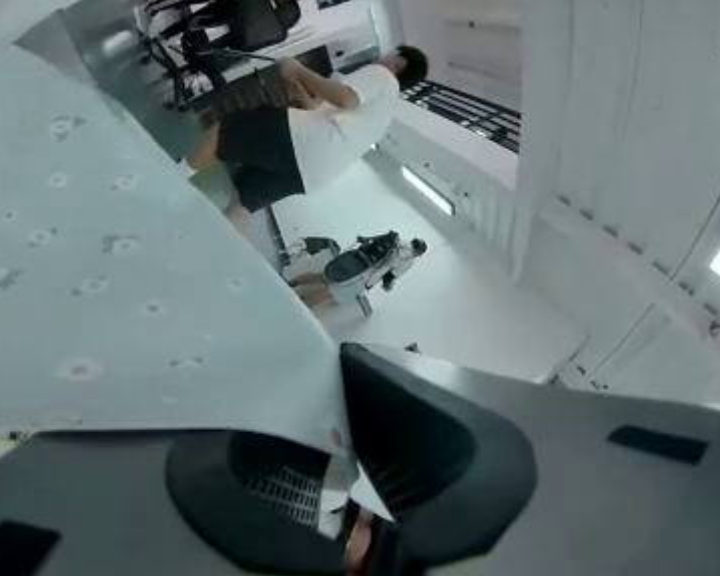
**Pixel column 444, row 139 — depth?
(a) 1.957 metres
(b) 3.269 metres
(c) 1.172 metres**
b

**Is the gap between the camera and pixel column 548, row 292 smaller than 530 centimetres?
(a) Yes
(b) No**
a

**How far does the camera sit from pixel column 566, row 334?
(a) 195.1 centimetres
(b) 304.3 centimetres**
b

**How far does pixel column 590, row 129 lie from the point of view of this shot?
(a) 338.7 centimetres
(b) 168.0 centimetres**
b

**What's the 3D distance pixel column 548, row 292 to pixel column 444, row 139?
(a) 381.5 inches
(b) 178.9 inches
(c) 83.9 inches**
c

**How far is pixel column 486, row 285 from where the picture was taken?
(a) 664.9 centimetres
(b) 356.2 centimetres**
b

